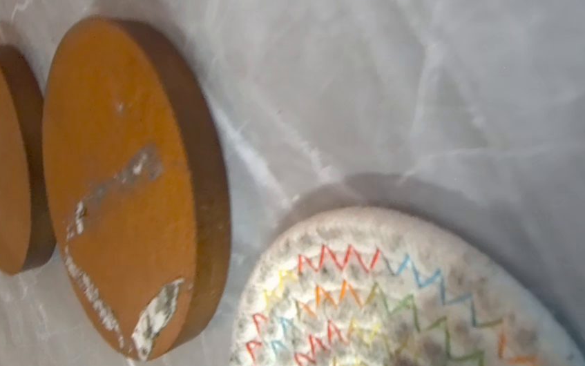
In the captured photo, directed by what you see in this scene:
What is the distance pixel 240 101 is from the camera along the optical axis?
0.135 metres

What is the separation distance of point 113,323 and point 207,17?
111 millimetres

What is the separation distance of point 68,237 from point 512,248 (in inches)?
7.13

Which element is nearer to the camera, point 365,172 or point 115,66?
point 365,172

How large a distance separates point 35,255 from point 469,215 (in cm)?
23.1

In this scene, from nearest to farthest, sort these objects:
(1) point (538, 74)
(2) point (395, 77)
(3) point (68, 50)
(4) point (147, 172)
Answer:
(1) point (538, 74) → (2) point (395, 77) → (4) point (147, 172) → (3) point (68, 50)

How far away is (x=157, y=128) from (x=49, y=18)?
11.3cm

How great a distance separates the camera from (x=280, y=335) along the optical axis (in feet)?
0.411

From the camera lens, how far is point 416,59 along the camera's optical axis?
9.0 centimetres

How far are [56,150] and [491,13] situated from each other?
7.11 inches

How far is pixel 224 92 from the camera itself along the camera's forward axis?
0.461 ft

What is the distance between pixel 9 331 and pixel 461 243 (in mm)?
333

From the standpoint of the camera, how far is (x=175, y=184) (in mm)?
145

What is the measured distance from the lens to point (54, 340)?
28.6cm

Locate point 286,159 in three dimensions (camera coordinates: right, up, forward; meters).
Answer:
(0.000, 0.006, 0.125)

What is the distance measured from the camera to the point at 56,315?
276 mm

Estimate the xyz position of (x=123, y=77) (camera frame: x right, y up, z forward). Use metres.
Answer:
(-0.049, 0.031, 0.157)

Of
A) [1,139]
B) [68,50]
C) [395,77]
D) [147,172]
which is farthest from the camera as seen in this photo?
[1,139]

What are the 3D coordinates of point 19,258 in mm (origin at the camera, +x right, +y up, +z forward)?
(-123, -32, 264)

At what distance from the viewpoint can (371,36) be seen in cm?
9.8

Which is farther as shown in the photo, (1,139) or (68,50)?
(1,139)

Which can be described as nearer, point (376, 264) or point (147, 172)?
point (376, 264)

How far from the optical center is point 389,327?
9.8 cm
